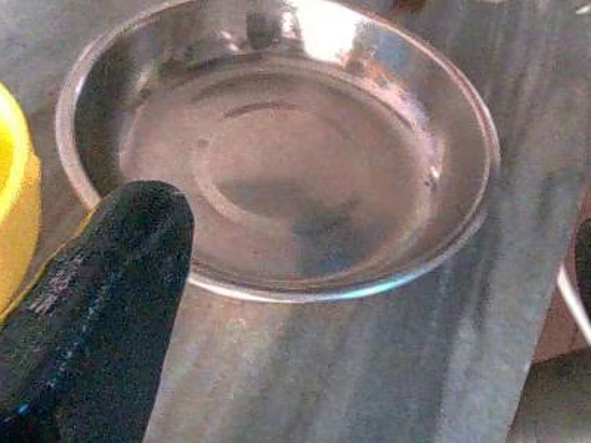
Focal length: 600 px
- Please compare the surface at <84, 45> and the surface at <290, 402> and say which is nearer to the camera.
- The surface at <290, 402>
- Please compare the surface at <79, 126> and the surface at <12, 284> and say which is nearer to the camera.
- The surface at <12, 284>
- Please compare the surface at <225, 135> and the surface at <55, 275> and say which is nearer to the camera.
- The surface at <55, 275>
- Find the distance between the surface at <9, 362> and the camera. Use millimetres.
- About 62mm
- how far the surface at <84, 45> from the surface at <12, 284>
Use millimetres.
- About 137mm
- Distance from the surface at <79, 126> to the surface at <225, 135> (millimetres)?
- About 53mm
